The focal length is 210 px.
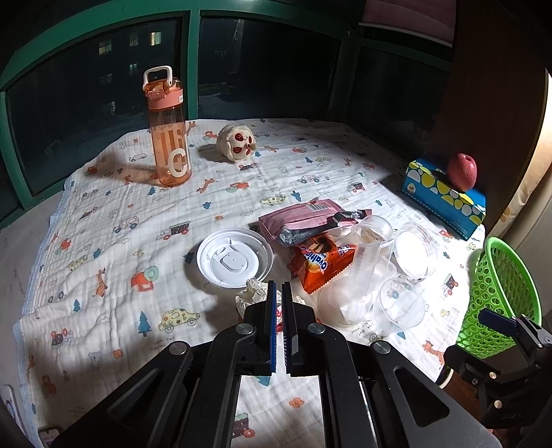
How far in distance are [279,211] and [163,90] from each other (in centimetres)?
27.6

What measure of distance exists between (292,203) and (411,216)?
0.264m

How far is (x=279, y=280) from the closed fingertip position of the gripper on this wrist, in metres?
0.133

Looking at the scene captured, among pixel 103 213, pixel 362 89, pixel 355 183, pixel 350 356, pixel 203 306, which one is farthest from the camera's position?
pixel 362 89

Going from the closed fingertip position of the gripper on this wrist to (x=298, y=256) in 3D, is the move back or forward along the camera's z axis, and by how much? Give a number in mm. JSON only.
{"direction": "forward", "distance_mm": 117}

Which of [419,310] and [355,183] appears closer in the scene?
[419,310]

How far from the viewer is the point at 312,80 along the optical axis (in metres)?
0.655

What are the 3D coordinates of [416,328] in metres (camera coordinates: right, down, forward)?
(0.185, 0.123, 0.213)

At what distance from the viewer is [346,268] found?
0.238m

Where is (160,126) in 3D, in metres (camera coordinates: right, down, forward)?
(-0.202, -0.190, 0.299)

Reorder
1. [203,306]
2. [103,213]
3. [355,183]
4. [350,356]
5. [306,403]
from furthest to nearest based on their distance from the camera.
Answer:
[355,183] → [103,213] → [203,306] → [306,403] → [350,356]

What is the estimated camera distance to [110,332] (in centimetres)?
17.8

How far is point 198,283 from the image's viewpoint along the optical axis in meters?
0.248

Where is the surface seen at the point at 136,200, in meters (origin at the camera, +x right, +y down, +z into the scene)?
(-0.271, -0.067, 0.348)

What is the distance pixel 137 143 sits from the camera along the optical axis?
45.9cm

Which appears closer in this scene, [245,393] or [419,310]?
[245,393]

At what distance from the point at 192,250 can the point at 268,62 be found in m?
0.640

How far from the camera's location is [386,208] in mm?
402

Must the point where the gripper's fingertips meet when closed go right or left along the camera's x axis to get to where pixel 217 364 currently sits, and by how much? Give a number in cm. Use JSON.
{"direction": "left", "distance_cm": 1.9}

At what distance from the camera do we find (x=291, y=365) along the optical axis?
0.066 m

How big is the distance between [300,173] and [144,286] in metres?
0.379

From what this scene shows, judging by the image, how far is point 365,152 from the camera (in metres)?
0.612

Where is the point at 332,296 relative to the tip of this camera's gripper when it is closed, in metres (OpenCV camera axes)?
(0.064, 0.035, 0.094)

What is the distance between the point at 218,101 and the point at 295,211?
0.490 m

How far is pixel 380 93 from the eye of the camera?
0.626 m

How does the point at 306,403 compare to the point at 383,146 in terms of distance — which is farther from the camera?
the point at 383,146

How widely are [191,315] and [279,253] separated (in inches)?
5.63
